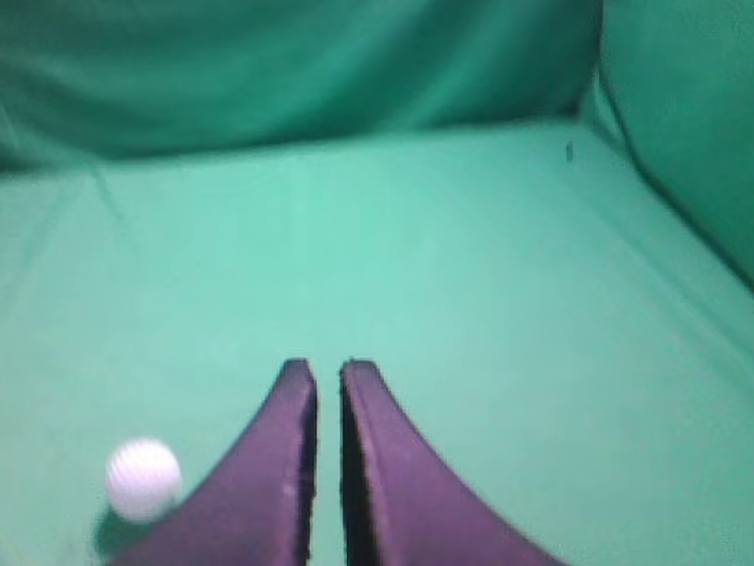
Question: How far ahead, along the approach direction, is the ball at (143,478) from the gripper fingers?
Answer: 16.9 cm

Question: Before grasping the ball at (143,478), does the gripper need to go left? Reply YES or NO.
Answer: YES

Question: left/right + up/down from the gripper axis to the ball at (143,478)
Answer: left: 9.1 cm and down: 20.1 cm

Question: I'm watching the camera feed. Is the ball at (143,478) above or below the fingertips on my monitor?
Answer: below

